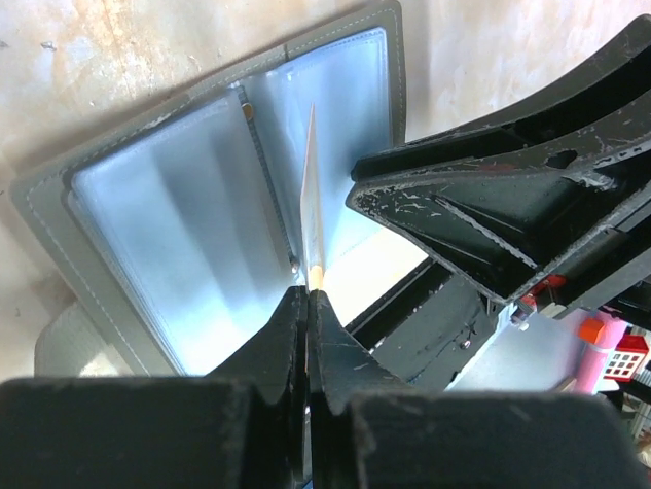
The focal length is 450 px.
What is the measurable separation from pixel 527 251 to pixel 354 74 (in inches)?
3.86

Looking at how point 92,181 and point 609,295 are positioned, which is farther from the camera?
point 609,295

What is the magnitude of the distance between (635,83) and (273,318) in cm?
15.2

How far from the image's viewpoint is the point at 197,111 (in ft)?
0.46

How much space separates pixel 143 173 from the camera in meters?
0.13

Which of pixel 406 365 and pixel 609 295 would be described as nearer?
pixel 609 295

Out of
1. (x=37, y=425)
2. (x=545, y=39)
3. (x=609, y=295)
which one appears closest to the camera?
(x=37, y=425)

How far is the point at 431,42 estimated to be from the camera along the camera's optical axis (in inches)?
8.66

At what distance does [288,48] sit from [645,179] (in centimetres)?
12.6

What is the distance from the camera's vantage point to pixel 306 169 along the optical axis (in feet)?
0.56

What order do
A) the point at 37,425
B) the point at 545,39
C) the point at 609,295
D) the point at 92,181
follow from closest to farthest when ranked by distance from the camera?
the point at 37,425
the point at 92,181
the point at 609,295
the point at 545,39

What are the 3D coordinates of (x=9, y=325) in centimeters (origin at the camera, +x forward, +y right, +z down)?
(12.7, -9.4, 2.4)

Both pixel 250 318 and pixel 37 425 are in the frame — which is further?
pixel 250 318

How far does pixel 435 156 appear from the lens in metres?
0.19

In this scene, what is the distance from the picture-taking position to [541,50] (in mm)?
304

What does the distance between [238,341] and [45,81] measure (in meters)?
0.12

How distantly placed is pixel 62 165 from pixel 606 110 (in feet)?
0.61

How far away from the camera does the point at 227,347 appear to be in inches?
7.19

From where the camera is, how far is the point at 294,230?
0.19 metres

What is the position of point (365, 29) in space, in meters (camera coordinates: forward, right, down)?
(0.182, 0.016, -0.088)

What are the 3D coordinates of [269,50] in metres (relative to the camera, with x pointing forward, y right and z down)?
(0.157, -0.020, -0.069)

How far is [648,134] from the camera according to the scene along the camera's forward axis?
5.24 inches

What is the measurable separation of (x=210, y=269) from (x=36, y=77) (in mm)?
80
